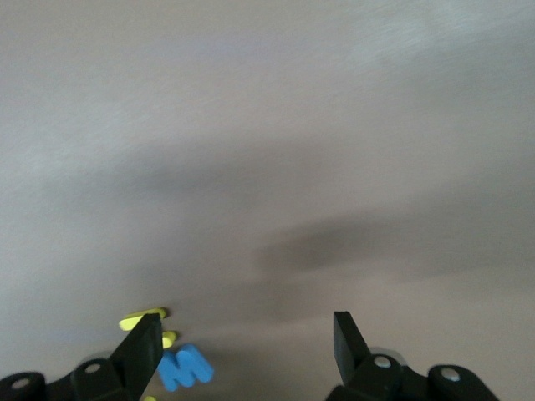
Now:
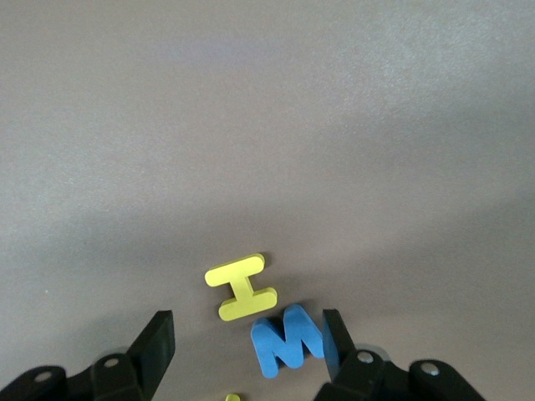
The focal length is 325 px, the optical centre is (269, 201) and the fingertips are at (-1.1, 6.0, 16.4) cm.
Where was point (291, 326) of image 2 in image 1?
[184, 360]
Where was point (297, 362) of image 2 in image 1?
[188, 384]
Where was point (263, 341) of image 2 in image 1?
[165, 368]
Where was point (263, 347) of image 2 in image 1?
[165, 371]
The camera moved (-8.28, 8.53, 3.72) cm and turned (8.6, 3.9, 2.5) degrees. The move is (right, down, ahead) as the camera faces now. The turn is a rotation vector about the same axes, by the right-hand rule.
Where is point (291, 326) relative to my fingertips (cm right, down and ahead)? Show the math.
Same point in image 1: (184, 360)
Lens distortion: small
Without the rotation = (184, 360) rotated by (-8.6, -3.9, -2.5) degrees = (160, 435)
Parallax in x = 160 - 291 = -131 px
Pixels from centre = 160 - 269 = -109 px
Depth = (focal length * move right - pixels from centre * move ahead) / parallax = (325 * (-8.28) - (-109) * 3.72) / (-131) = (-2691 - (-405.48)) / (-131) = -2285.52 / (-131) = 17.4 cm
Right of the camera = (x - centre x) * depth / focal length = (291 - 269) * 17.4 / 325 = 1.2 cm
Down from the camera = (y - centre y) * depth / focal length = (326 - 201) * 17.4 / 325 = 6.7 cm
Offset = (right, down, depth) - fingertips = (1.2, 6.7, 17.4) - (-1.1, 6.0, 16.4) = (2.3, 0.7, 1.0) cm
Between the fingers? maybe
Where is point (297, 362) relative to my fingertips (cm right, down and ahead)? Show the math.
Same point in image 1: (188, 384)
Lens distortion: small
Without the rotation = (188, 384) rotated by (-8.6, -3.9, -2.5) degrees = (164, 464)
Parallax in x = 164 - 297 = -133 px
Pixels from centre = 164 - 269 = -105 px
Depth = (focal length * move right - pixels from centre * move ahead) / parallax = (325 * (-8.28) - (-105) * 3.72) / (-133) = (-2691 - (-390.6)) / (-133) = -2300.4 / (-133) = 17.3 cm
Right of the camera = (x - centre x) * depth / focal length = (297 - 269) * 17.3 / 325 = 1.5 cm
Down from the camera = (y - centre y) * depth / focal length = (362 - 201) * 17.3 / 325 = 8.6 cm
Offset = (right, down, depth) - fingertips = (1.5, 8.6, 17.3) - (-1.1, 6.0, 16.4) = (2.6, 2.6, 0.9) cm
Between the fingers? no
